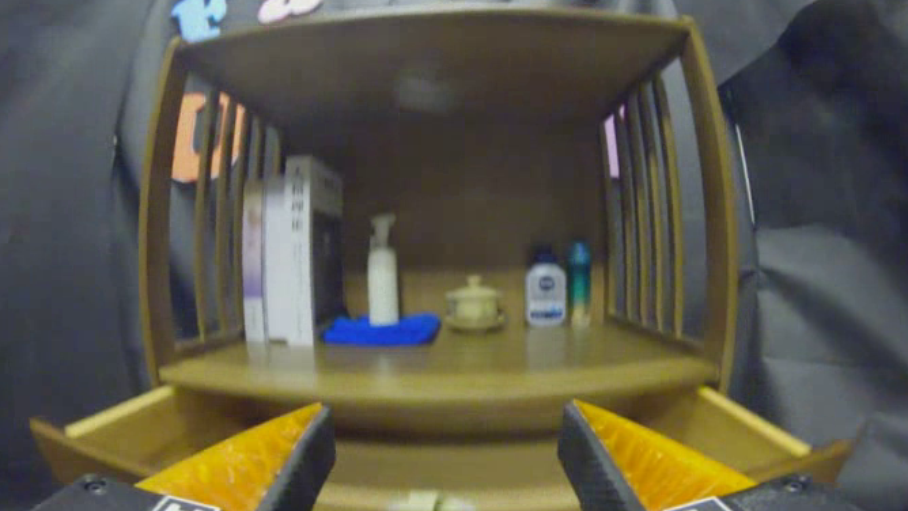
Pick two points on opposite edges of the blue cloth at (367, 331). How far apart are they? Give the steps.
Actual size ≈ 15.0 cm
Edges: (323, 334), (439, 328)
Size in the image = √((439 − 323)² + (334 − 328)²) = 116 px
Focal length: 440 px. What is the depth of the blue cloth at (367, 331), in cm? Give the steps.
Depth = focal length × actual size / size in the image = 440 × 15.0 / 116 = 56.9 cm
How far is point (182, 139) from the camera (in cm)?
99.2
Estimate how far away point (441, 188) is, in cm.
69.3
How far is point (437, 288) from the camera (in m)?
0.687
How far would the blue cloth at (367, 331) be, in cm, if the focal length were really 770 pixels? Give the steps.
Depth = focal length × actual size / size in the image = 770 × 15.0 / 116 = 99.6 cm
